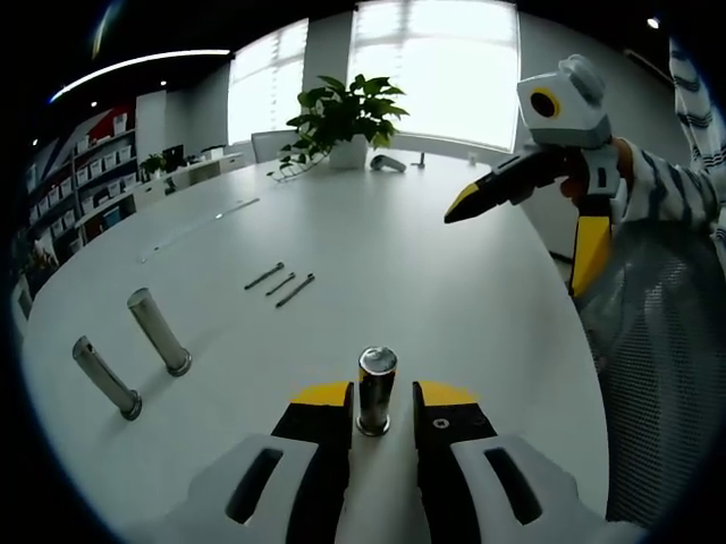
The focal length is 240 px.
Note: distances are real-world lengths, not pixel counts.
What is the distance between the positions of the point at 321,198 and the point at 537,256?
1.310ft

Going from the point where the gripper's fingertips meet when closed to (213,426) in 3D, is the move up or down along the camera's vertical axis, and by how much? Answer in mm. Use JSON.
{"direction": "down", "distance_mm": 30}

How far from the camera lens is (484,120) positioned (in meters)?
1.76

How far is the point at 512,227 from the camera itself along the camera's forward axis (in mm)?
394

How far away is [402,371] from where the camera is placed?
14.7 cm

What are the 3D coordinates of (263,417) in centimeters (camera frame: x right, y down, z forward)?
(-6.7, 8.1, 10.9)

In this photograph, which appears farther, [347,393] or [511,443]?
[347,393]

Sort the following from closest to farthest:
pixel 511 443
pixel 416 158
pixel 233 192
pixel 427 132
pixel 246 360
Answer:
pixel 511 443
pixel 246 360
pixel 233 192
pixel 416 158
pixel 427 132

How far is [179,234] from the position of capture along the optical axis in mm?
310

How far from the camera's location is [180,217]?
0.39 meters

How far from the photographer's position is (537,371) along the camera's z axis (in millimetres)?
142

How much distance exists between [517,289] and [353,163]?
28.23 inches

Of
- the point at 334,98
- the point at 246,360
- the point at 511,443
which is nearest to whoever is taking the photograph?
the point at 511,443

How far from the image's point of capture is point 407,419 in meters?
0.12

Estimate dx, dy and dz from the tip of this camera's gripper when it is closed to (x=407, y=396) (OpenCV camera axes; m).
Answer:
(0.013, 0.013, 0.016)

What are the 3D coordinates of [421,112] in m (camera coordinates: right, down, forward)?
(0.409, -1.641, 1.952)

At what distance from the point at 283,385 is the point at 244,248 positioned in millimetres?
209

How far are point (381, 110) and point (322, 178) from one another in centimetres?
31.2

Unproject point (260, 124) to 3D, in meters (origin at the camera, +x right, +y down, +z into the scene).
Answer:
(-1.803, -2.312, 2.729)

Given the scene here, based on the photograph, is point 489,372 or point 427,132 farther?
point 427,132

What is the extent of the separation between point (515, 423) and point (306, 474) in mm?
128

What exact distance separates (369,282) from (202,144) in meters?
5.46

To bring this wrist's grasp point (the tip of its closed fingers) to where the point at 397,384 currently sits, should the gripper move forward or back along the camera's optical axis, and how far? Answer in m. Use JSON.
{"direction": "forward", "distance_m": 0.023}

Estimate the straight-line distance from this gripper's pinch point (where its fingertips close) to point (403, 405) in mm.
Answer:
22

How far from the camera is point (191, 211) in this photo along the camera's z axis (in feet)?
1.35

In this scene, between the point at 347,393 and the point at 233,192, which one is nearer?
the point at 347,393

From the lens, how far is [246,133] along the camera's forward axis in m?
2.89
